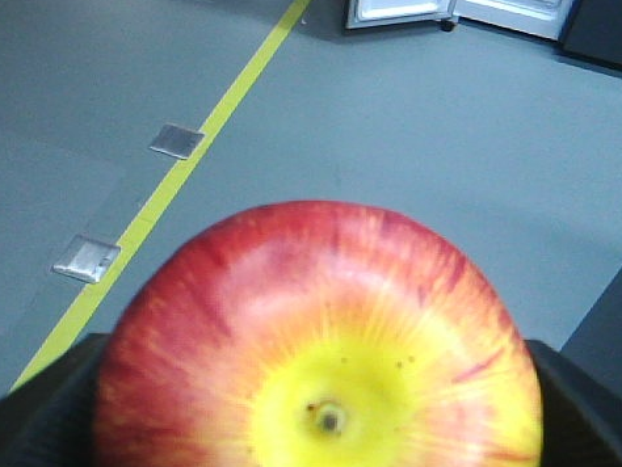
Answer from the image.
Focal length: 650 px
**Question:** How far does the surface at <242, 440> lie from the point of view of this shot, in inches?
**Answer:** I'd say 3.6 in.

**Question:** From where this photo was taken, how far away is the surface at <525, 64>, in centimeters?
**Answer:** The camera is 215.9 cm from the surface at <525, 64>.

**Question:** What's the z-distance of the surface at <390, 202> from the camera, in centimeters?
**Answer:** Roughly 174.1 cm from the viewpoint.

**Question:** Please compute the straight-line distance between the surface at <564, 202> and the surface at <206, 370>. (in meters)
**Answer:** About 1.822 m, straight-line.

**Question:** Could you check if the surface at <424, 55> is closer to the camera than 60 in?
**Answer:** No.

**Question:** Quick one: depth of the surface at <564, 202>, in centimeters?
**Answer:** That's 177.0 cm.

